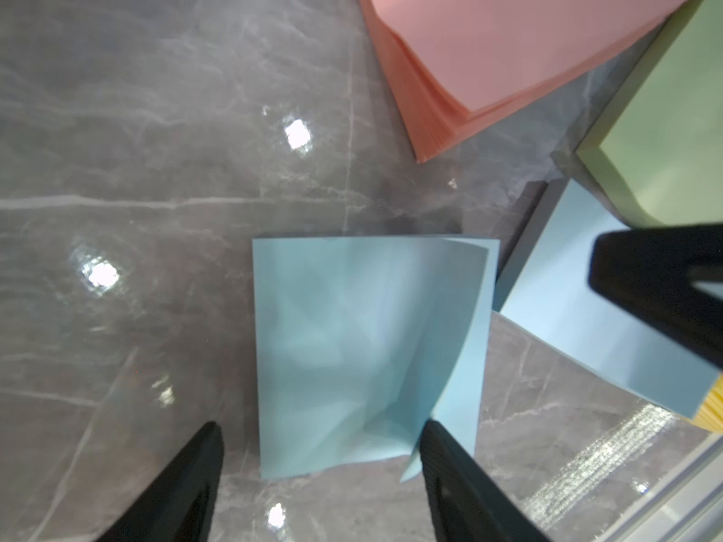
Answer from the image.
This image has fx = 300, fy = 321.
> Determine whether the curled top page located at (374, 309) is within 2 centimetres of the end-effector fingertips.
no
